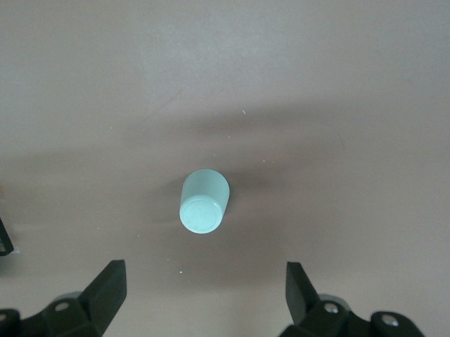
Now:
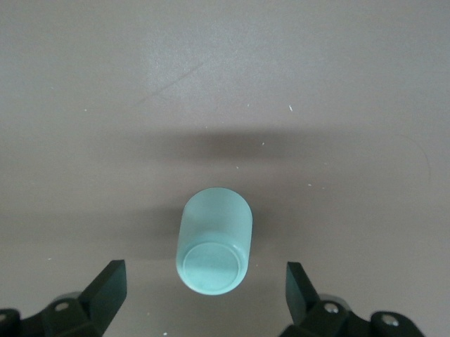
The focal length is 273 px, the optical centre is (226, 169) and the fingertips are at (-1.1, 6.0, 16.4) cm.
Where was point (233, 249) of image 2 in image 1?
[212, 205]
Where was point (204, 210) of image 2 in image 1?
[195, 183]
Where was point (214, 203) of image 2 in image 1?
[201, 179]
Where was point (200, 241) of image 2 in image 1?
[193, 200]
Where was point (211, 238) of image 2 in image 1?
[199, 199]
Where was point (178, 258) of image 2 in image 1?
[180, 212]
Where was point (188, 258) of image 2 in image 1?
[186, 211]
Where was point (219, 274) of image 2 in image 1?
[206, 220]
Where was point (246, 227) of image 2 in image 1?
[223, 192]
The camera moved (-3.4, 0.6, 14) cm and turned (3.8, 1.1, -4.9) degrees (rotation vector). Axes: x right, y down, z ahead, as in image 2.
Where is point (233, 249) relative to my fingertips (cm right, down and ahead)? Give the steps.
Match in image 1: (212, 205)
Lens distortion: small
With the camera's turn undone = (212, 205) rotated by (-3.8, -1.1, 4.9) degrees = (203, 222)
Shift in x = 203 - 233 = -30 px
Pixels from centre = 203 - 226 = -23 px
Depth = (focal length * move right - pixels from centre * move ahead) / shift = (273 * (-3.4) - (-23) * 14) / (-30) = (-928.2 - (-322)) / (-30) = -606.2 / (-30) = 20.2 cm
Right of the camera = (x - centre x) * depth / focal length = (233 - 226) * 20.2 / 273 = 0.5 cm
Down from the camera = (y - centre y) * depth / focal length = (249 - 169) * 20.2 / 273 = 5.9 cm
From the fingertips = (right, down, depth) - fingertips = (0.5, 5.9, 20.2) - (-1.1, 6.0, 16.4) = (1.6, -0.1, 3.8) cm
Between the fingers? no
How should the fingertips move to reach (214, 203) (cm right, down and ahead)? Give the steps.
Match in image 1: (201, 179)
Lens distortion: small
With the camera's turn undone = (201, 179) rotated by (-3.8, -1.1, 4.9) degrees = (194, 195)
Shift in x = 194 - 214 = -20 px
Pixels from centre = 194 - 226 = -32 px
Depth = (focal length * move right - pixels from centre * move ahead) / shift = (273 * (-3.4) - (-32) * 14) / (-20) = (-928.2 - (-448)) / (-20) = -480.2 / (-20) = 24.0 cm
Right of the camera = (x - centre x) * depth / focal length = (214 - 226) * 24.0 / 273 = -1.1 cm
Down from the camera = (y - centre y) * depth / focal length = (203 - 169) * 24.0 / 273 = 3.0 cm
From the fingertips = (right, down, depth) - fingertips = (-1.1, 3.0, 24.0) - (-1.1, 6.0, 16.4) = (0.0, -3.0, 7.6) cm
Between the fingers? no
